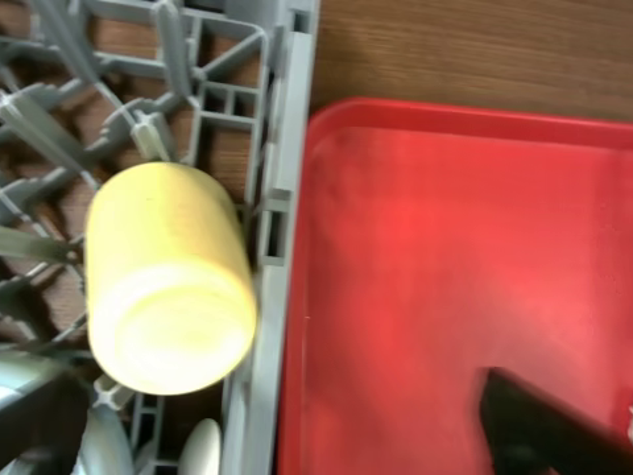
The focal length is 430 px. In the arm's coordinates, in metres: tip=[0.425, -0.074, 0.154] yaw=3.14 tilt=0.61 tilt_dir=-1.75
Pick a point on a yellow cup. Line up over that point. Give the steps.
Yellow cup: at (172, 279)
Where the gripper would land: (259, 355)
Error right in the picture ≈ -0.030 m
Error up in the picture ≈ 0.026 m
Picture right, in the arm's axes = (cos(yaw), sin(yaw)) = (cos(3.14), sin(3.14)) = (-1.000, 0.002)
Picture up, in the arm's axes = (-sin(yaw), cos(yaw)) = (-0.002, -1.000)
Move = error right · picture right + error up · picture up = -0.030 · (-1.000, 0.002) + 0.026 · (-0.002, -1.000) = (0.030, -0.026) m
Goal = tip + move = (0.425, -0.074) + (0.030, -0.026) = (0.455, -0.100) m
Distance to move = √(0.030² + (-0.026)²) = 0.040 m
Lined up before the move (within 0.02 m)? 0.040 ≥ 0.02, so no
